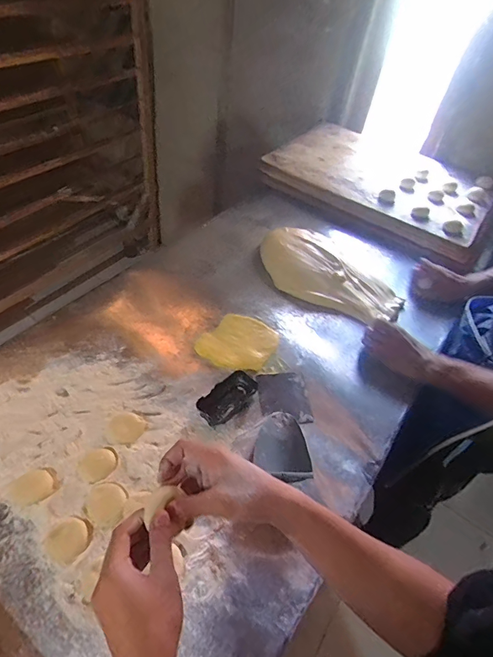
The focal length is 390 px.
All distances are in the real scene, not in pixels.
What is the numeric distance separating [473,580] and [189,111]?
1.803 m

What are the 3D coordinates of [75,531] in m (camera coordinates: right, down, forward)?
(-0.219, 0.261, 0.504)

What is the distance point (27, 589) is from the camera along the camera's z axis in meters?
0.473

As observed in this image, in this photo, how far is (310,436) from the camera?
647mm

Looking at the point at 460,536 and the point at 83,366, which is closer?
the point at 83,366

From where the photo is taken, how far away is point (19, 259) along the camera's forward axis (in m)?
1.835

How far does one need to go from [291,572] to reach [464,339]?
0.554 meters

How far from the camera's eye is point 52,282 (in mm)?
1995

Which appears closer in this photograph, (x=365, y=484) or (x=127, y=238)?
(x=365, y=484)

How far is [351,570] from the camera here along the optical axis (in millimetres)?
412

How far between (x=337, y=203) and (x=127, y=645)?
1085mm

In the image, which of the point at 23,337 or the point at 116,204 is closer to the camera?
the point at 23,337

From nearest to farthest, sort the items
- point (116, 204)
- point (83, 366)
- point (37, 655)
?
point (37, 655)
point (83, 366)
point (116, 204)

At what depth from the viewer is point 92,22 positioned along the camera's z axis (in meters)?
1.557

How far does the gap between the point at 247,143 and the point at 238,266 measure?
2.971 ft

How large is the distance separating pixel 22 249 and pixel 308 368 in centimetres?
168.4

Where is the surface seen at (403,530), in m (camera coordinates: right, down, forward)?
(0.446, 0.574, 1.131)

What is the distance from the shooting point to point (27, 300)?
1.894 meters

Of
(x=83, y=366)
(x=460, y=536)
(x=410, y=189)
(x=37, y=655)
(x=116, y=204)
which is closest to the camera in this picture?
(x=37, y=655)

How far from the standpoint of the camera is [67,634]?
0.452 metres

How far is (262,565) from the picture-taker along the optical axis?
520 millimetres

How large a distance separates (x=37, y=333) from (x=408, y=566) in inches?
26.82

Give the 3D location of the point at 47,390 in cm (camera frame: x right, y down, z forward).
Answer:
(-33.1, 10.2, 64.6)
